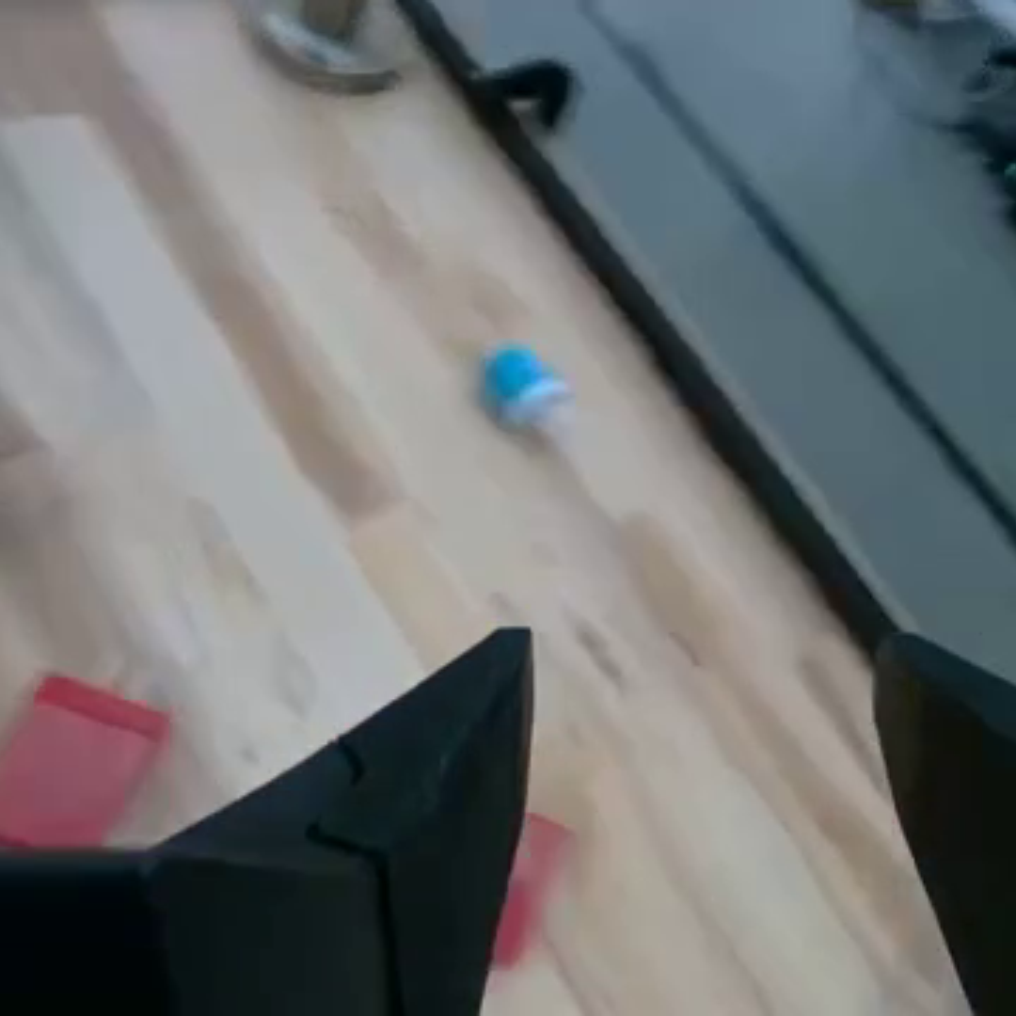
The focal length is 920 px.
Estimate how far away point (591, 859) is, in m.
0.400
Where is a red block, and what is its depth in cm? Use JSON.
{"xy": [66, 774], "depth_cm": 30.9}
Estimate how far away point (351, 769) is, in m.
0.069
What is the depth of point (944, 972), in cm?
44.8
